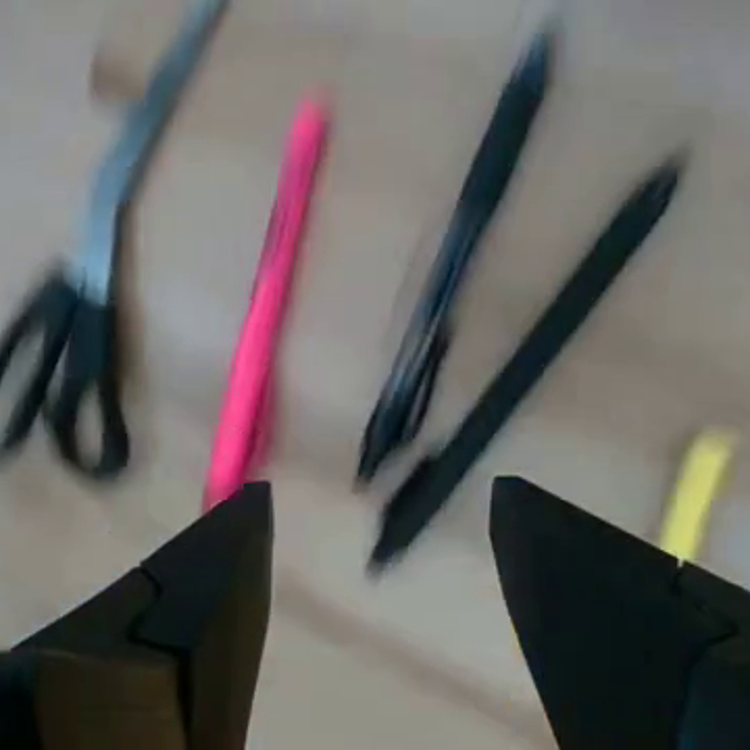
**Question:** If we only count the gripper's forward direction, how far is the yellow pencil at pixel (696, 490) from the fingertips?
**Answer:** 5.7 centimeters

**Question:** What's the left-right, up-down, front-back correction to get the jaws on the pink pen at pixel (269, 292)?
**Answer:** left: 2.5 centimeters, up: 1.0 centimeters, forward: 10.9 centimeters

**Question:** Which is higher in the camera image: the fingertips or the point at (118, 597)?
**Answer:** the fingertips

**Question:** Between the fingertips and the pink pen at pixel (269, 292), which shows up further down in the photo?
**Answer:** the fingertips

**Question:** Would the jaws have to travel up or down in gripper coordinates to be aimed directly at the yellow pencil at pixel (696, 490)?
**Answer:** down

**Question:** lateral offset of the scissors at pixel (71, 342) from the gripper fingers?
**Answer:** left: 9.4 centimeters

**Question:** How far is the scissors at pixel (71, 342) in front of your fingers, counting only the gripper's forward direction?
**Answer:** 12.5 centimeters

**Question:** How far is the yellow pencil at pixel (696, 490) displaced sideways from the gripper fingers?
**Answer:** right: 8.8 centimeters

